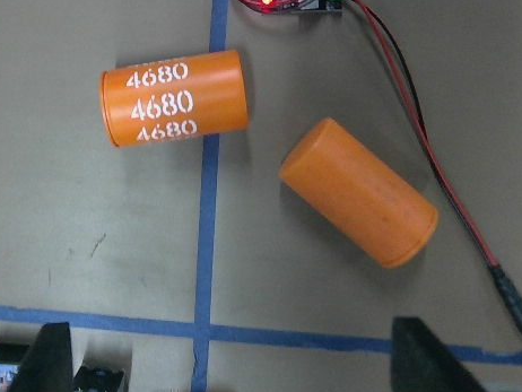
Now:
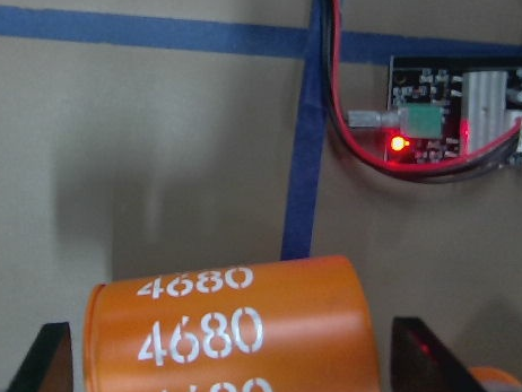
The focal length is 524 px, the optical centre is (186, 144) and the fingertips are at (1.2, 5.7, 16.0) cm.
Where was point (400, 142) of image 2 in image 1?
[267, 0]
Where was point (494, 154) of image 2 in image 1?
out of view
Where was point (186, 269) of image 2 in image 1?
[151, 62]
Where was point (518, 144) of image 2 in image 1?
out of view
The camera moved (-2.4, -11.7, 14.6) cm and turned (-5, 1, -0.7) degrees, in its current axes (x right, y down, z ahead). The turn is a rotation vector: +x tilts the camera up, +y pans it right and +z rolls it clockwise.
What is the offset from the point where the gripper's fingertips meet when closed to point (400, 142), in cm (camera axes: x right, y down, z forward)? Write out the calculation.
Same point in image 1: (267, 0)
Lens distortion: small
Corrected for the turn = (267, 0) rotated by (5, -1, 0.7) degrees = (262, -49)
Shift in y = -49 - 142 = -191 px
Pixels from centre = -49 - 144 = -193 px
Depth = (focal length × move down - pixels from centre × move ahead) / shift = (524 × (-11.7) - (-193) × 14.6) / (-191) = (-6130.8 - (-2817.8)) / (-191) = -3313 / (-191) = 17.3 cm
Right of the camera = (x - centre x) × depth / focal length = (400 - 186) × 17.3 / 524 = 7.1 cm
Down from the camera = (y - centre y) × depth / focal length = (142 - 144) × 17.3 / 524 = -0.1 cm
Offset = (right, down, depth) - fingertips = (7.1, -0.1, 17.3) - (1.2, 5.7, 16.0) = (5.9, -5.8, 1.3) cm
Is that point where the fingertips would close? no
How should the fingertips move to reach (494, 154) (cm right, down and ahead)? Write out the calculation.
Same point in image 1: out of view, so can't triangulate
Depth by eye ≈ 15.8 cm
Right of the camera = (x - centre x) × depth / focal length = (494 - 186) × 15.8 / 524 = 9.3 cm
Down from the camera = (y - centre y) × depth / focal length = (154 - 144) × 15.8 / 524 = 0.3 cm
Offset = (right, down, depth) - fingertips = (9.3, 0.3, 15.8) - (1.2, 5.7, 16.0) = (8.1, -5.4, -0.2) cm
Is that point where the fingertips would close? no
